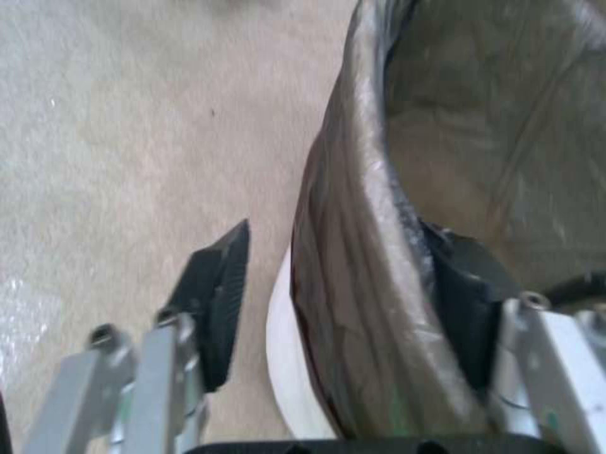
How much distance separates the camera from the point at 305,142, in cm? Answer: 42.7
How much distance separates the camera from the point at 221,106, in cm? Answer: 39.0
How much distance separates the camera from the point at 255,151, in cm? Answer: 38.8
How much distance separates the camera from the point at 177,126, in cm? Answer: 35.9
